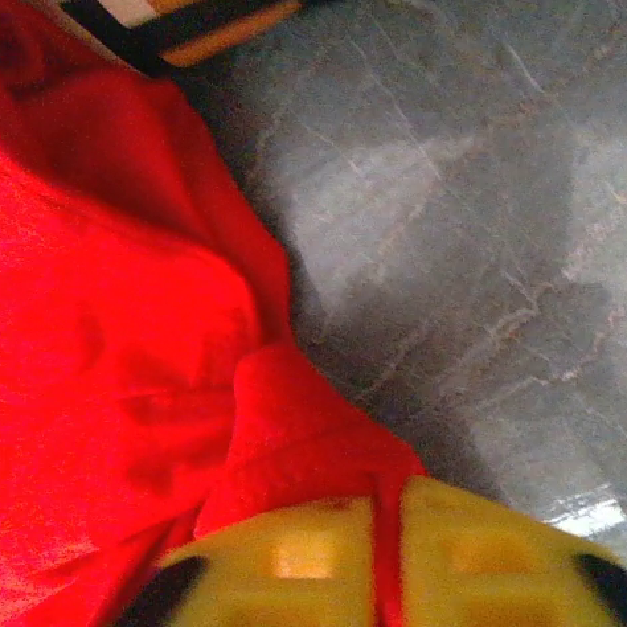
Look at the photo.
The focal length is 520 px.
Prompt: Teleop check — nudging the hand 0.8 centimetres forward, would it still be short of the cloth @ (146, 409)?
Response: Yes

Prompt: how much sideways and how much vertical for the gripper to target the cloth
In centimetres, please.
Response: left: 5.1 and up: 0.5

